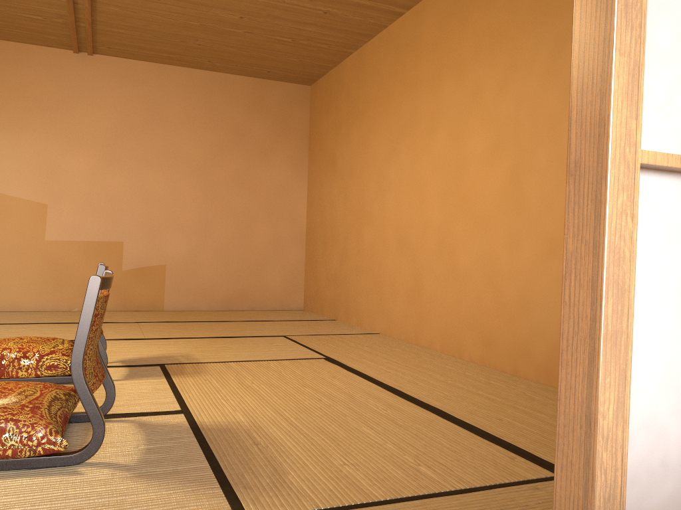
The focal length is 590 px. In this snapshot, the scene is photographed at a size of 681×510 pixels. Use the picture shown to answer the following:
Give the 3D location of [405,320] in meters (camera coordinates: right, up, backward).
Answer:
(0.48, -0.40, -4.40)

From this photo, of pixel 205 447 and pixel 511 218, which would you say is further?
pixel 511 218

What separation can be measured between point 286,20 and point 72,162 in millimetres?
2533

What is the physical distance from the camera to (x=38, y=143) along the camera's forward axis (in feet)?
18.2

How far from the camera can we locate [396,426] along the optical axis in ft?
7.14

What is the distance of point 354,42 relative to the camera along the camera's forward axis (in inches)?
204

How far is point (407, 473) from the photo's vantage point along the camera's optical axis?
5.61ft

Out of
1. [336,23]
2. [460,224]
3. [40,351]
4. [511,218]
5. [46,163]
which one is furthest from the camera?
[46,163]

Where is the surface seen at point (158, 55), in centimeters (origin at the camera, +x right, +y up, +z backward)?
(-176, 204, -569)

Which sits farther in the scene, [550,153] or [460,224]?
[460,224]

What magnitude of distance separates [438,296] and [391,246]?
797 millimetres

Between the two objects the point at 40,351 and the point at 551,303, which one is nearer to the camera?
the point at 40,351

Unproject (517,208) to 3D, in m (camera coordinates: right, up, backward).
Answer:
(0.98, 0.32, -3.25)

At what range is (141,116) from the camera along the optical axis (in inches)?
232

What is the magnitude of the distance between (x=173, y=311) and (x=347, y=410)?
3.97 m

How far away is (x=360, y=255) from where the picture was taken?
5184 mm

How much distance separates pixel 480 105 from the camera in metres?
3.59

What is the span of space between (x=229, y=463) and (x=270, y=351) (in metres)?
1.99

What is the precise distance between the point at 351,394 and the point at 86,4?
3.74 metres

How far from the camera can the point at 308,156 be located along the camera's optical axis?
654 cm

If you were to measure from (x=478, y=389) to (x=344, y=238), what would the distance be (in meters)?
2.90

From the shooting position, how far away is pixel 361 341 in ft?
14.2

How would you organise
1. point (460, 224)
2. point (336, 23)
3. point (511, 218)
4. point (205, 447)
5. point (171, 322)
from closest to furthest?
1. point (205, 447)
2. point (511, 218)
3. point (460, 224)
4. point (336, 23)
5. point (171, 322)
